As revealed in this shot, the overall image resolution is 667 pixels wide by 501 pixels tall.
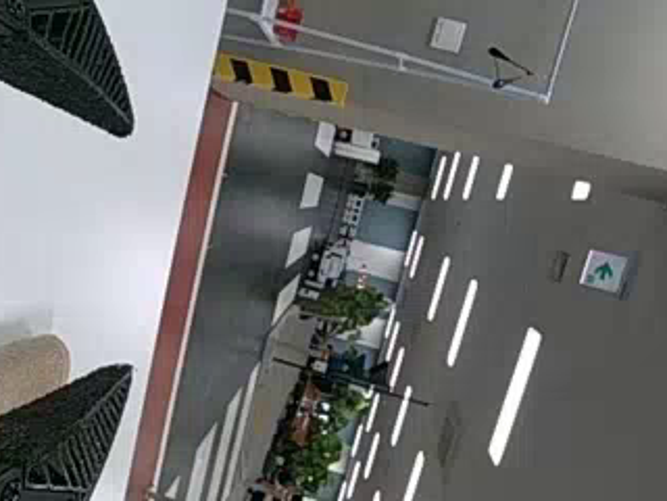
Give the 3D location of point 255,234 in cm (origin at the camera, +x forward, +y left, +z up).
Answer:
(441.8, 77.3, 15.4)

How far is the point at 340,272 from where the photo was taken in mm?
10164

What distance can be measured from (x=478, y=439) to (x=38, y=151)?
5.088 metres

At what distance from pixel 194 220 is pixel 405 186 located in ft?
36.354

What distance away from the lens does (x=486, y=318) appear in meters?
5.499

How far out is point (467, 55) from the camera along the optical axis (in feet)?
6.295

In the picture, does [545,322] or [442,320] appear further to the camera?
[442,320]

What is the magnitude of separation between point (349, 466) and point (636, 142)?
10.393 m

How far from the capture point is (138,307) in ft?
1.694

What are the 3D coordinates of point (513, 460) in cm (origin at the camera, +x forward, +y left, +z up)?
(377.3, -148.1, -172.9)

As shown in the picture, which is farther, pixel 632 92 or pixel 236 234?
pixel 236 234

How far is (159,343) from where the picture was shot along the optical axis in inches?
109.61

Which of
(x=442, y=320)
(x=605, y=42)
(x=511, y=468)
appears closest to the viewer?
(x=605, y=42)

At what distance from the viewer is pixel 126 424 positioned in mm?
557

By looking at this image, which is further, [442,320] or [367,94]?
[442,320]

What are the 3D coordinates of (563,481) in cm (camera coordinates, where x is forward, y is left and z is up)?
(303.0, -151.5, -152.1)

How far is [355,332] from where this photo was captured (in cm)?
923.2

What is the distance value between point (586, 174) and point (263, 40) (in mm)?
1729

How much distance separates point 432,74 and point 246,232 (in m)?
2.634

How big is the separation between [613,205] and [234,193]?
9.176ft

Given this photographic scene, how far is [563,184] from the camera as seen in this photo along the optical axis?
4298 millimetres

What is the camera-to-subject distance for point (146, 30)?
1.290 feet

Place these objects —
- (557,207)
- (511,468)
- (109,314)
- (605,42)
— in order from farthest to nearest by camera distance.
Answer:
(557,207)
(511,468)
(605,42)
(109,314)
